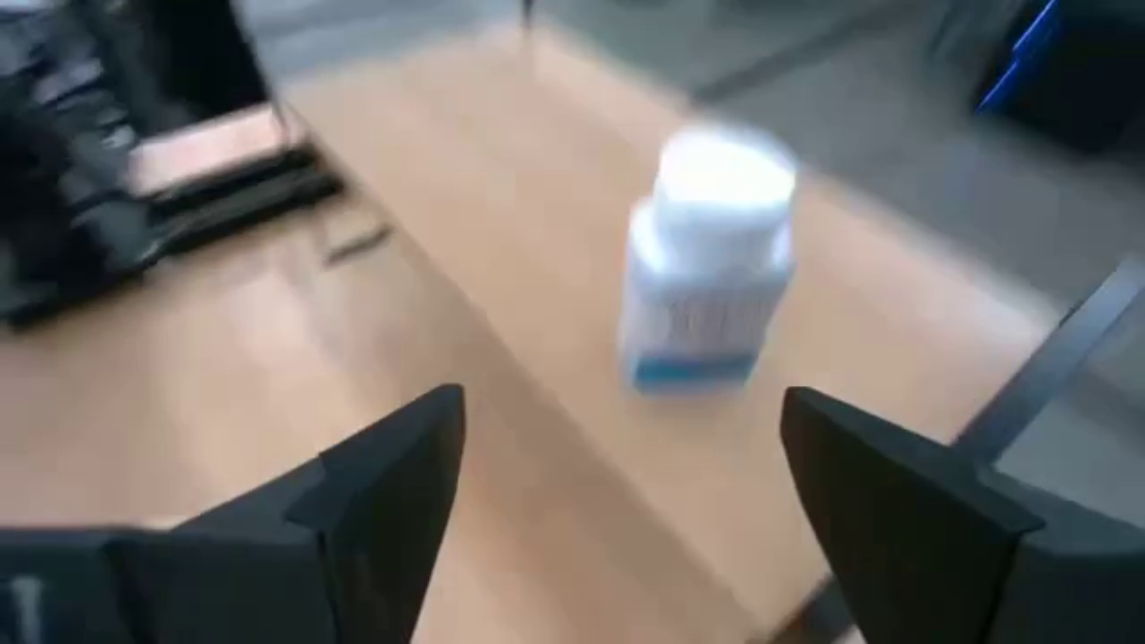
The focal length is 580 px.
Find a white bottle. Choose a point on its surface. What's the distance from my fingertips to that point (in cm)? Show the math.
Where the fingertips would meet: at (627, 421), depth ≈ 10.9 cm
White bottle: at (709, 231), depth ≈ 16.7 cm
Ahead = object depth - fingertip depth = 16.7 - 10.9 = 5.8 cm
Right of the fingertips ≈ 2.9 cm
Down from the fingertips ≈ -4.5 cm
Total distance = sqrt(ahead^2 + right^2 + down^2) = sqrt(5.8^2 + 2.9^2 + (-4.5)^2) = 7.9 cm
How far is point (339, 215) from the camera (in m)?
0.510
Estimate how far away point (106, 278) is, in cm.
42.7
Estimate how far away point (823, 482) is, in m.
0.095
